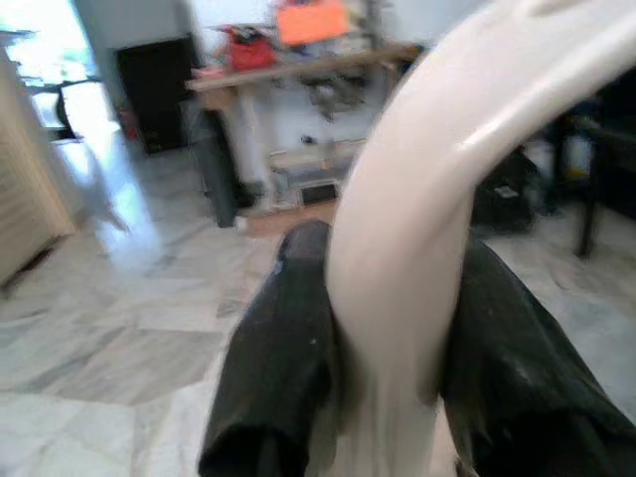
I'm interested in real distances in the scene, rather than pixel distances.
The spot at pixel (x=381, y=317) and the spot at pixel (x=128, y=445): distance? No need to be exact. Tell me briefly. Roughly 44 inches in a straight line.
Tell me the distance between the camera and the spot at pixel (x=416, y=404). No need to be exact. Tell me briefly. About 3 inches.
depth of the spot at pixel (x=128, y=445)
No need to be exact. Tell me briefly. About 37 inches from the camera.
Compare the depth of the spot at pixel (x=346, y=348) and the spot at pixel (x=125, y=414). Which is farther? Tell me briefly. the spot at pixel (x=125, y=414)
Could you estimate how far the spot at pixel (x=339, y=418) is from the camera? No need to be exact. Tell me briefly. Its depth is about 3 inches.
